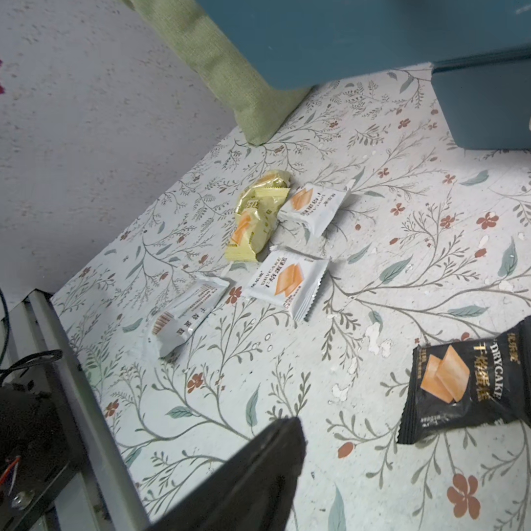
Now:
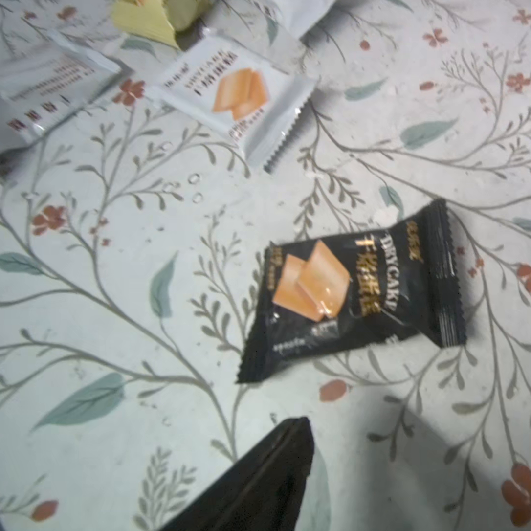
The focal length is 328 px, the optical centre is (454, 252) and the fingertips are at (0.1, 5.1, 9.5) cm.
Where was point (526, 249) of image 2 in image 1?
[456, 328]
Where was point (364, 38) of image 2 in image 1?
[357, 222]
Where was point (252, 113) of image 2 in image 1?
[295, 290]
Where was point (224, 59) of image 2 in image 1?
[280, 262]
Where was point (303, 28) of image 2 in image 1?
[322, 229]
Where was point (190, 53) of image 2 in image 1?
[264, 263]
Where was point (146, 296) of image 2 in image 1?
[244, 415]
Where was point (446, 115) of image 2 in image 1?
[405, 255]
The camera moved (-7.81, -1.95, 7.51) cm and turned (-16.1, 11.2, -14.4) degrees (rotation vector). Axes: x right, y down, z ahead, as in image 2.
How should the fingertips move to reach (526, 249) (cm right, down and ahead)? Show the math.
Same point in image 1: (456, 328)
Lens distortion: small
Corrected for the turn = (456, 328) rotated by (16.1, -11.2, 14.4) degrees = (385, 226)
Shift in x = 385 - 526 = -141 px
Pixels from centre = 385 - 454 = -69 px
Depth = (focal length × move right - pixels from centre × move ahead) / shift = (328 × (-7.81) - (-69) × 7.51) / (-141) = (-2561.68 - (-518.19)) / (-141) = -2043.49 / (-141) = 14.5 cm
Right of the camera = (x - centre x) × depth / focal length = (526 - 454) × 14.5 / 328 = 3.2 cm
Down from the camera = (y - centre y) × depth / focal length = (249 - 252) × 14.5 / 328 = -0.1 cm
Offset = (right, down, depth) - fingertips = (3.2, -0.1, 14.5) - (0.1, 5.1, 9.5) = (3.1, -5.2, 5.0) cm
Between the fingers? no
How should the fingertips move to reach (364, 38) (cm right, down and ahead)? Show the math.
Same point in image 1: (357, 222)
Lens distortion: small
Corrected for the turn = (357, 222) rotated by (16.1, -11.2, 14.4) degrees = (296, 81)
Shift in x = 296 - 364 = -68 px
Pixels from centre = 296 - 454 = -158 px
Depth = (focal length × move right - pixels from centre × move ahead) / shift = (328 × (-7.81) - (-158) × 7.51) / (-68) = (-2561.68 - (-1186.58)) / (-68) = -1375.1 / (-68) = 20.2 cm
Right of the camera ≈ -5.5 cm
Down from the camera ≈ -12.3 cm
Offset = (right, down, depth) - fingertips = (-5.5, -12.3, 20.2) - (0.1, 5.1, 9.5) = (-5.6, -17.4, 10.7) cm
Between the fingers? no
